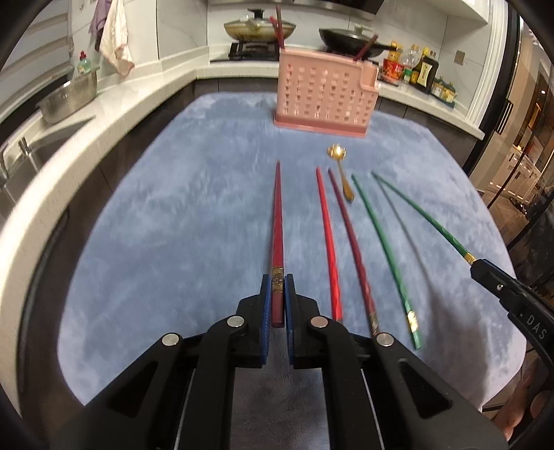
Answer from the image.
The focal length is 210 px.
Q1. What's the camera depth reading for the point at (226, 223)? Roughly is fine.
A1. About 225 millimeters from the camera.

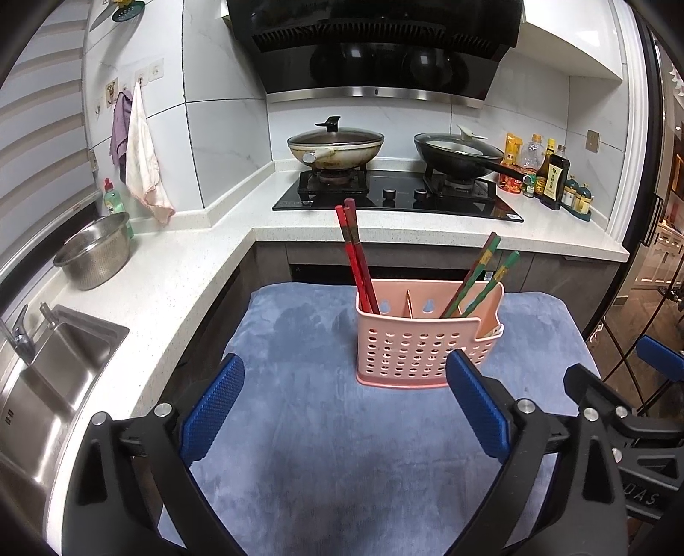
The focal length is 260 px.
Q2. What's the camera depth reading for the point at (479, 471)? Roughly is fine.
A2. About 232 millimeters from the camera.

